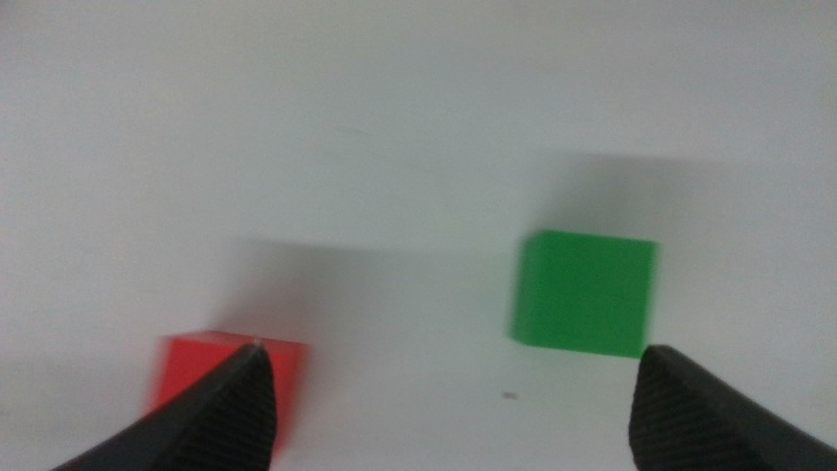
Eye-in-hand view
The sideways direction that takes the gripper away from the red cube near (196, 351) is right.
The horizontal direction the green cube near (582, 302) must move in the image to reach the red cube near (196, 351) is left.
